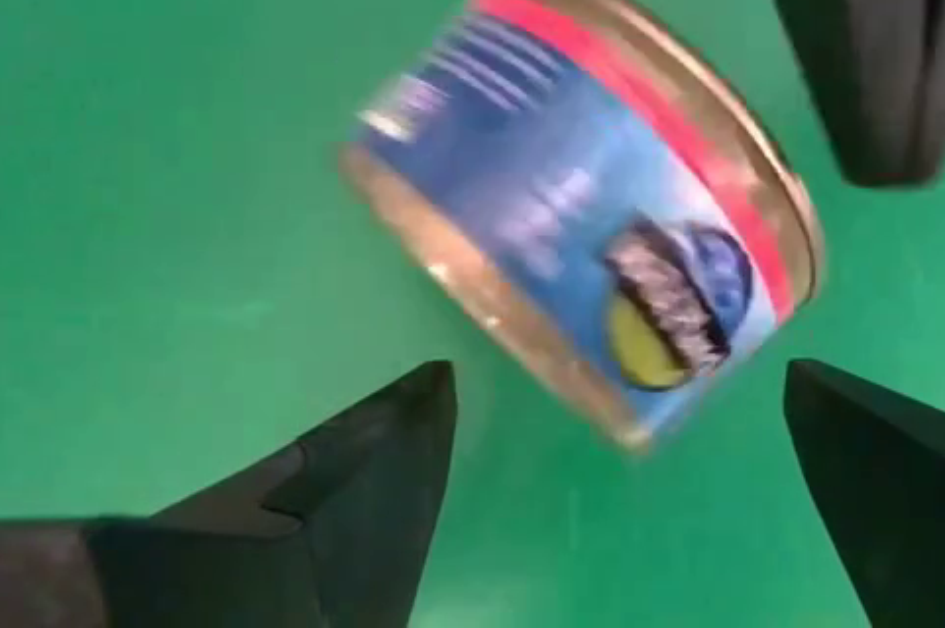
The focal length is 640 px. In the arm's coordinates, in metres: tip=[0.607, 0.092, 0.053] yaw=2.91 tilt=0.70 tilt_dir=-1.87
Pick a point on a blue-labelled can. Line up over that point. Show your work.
Blue-labelled can: at (578, 216)
Where the gripper would land: (629, 385)
Error right in the picture: about -0.011 m
Error up in the picture: about 0.014 m
Picture right, in the arm's axes = (cos(yaw), sin(yaw)) = (cos(2.91), sin(2.91)) = (-0.973, 0.230)
Picture up, in the arm's axes = (-sin(yaw), cos(yaw)) = (-0.230, -0.973)
Move = error right * picture right + error up * picture up = -0.011 * (-0.973, 0.230) + 0.014 * (-0.230, -0.973) = (0.007, -0.016) m
Goal = tip + move = (0.607, 0.092) + (0.007, -0.016) = (0.614, 0.076) m
Length of the move = sqrt(0.007^2 + (-0.016)^2) = 0.017 m
Lined up before moving (within 0.02 m)? 0.017 < 0.02, so yes
